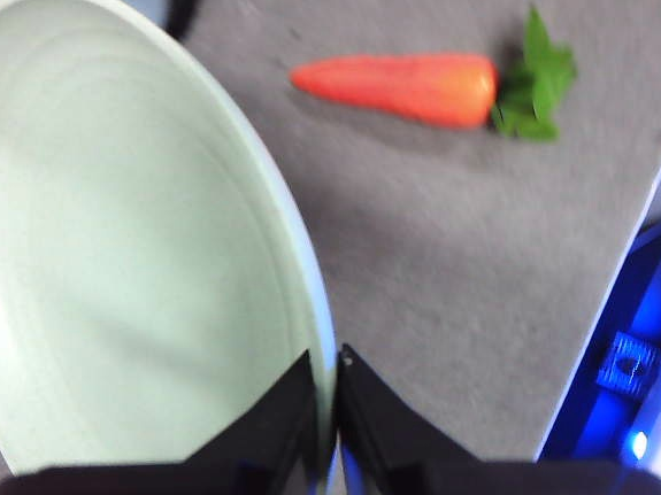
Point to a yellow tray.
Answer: I don't see the yellow tray anywhere in the frame.
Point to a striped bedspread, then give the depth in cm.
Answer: I can't answer that: there isn't a striped bedspread in the photo.
Looking at this photo, would you say the carrot at (x=401, y=86) is nearer to the camera than point (x=284, y=203)? (Y/N)
Answer: N
